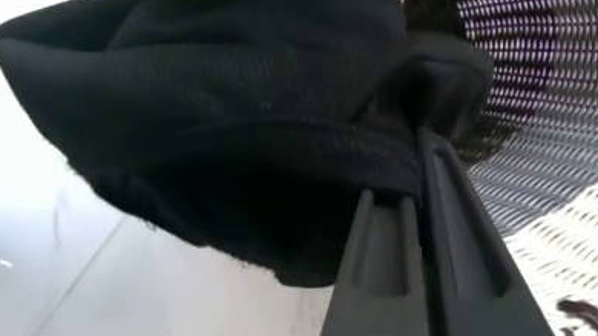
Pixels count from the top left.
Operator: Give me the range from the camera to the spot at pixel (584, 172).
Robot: It's roughly 44.2 cm from the lens.
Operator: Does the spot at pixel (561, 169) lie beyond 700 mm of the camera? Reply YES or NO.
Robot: NO.
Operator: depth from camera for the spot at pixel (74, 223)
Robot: The spot at pixel (74, 223) sits about 59.2 cm away.
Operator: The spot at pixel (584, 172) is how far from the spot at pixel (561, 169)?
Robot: Approximately 2.5 cm.
